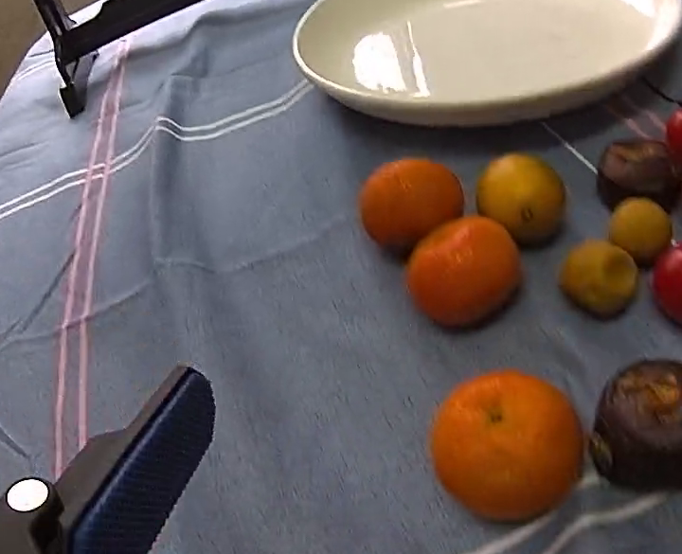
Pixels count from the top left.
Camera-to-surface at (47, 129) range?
18.3 inches
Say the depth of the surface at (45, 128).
18.3 inches
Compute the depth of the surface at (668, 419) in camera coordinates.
5.7 inches
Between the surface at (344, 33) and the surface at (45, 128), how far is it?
11.2 inches
